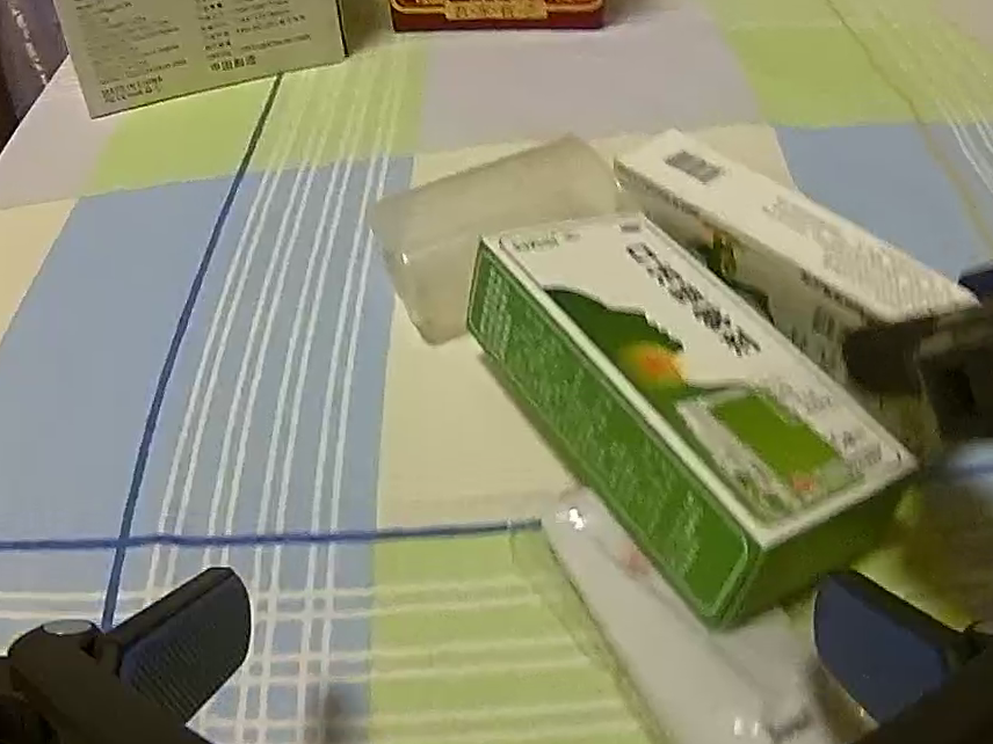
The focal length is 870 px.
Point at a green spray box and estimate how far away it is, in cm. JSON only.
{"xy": [734, 460], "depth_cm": 17.5}
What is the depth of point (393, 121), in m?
0.348
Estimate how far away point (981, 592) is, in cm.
19.0
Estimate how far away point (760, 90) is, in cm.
35.6
